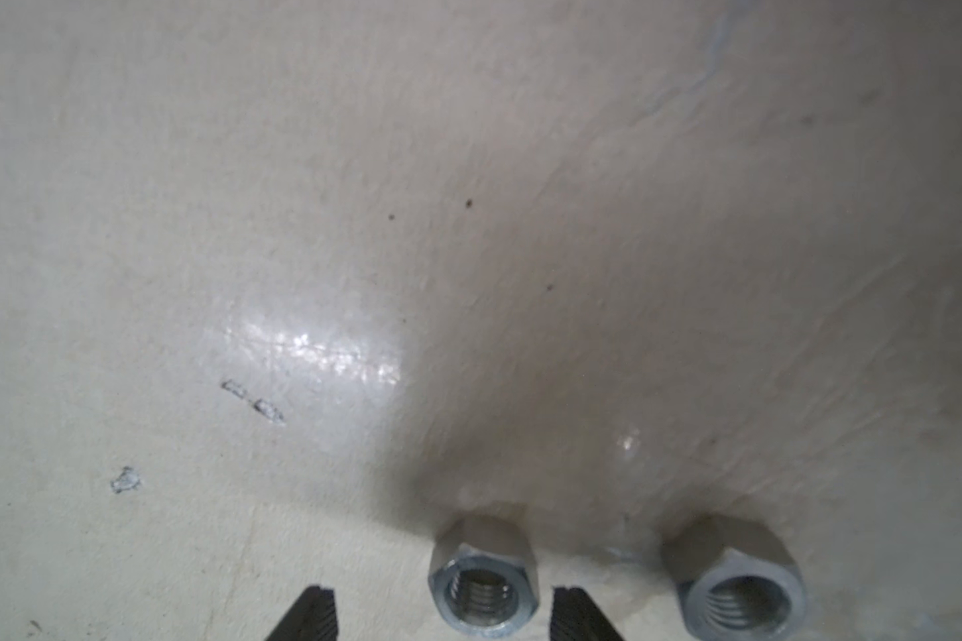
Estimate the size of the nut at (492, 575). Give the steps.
Physical span ~ 2.6 cm
Edge pixels: (429, 585), (535, 569)
Span in pixels = sqrt((535 - 429)**2 + (585 - 569)**2) = 107 px
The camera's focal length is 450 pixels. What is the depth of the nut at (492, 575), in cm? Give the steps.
Distance = focal length * physical span / span in pixels = 450 * 2.6 / 107 = 10.9 cm
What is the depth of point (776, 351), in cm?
8.9
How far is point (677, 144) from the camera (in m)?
0.080
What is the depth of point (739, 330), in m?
0.089
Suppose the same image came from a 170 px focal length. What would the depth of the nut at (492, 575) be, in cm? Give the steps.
Distance = focal length * physical span / span in pixels = 170 * 2.6 / 107 = 4.1 cm
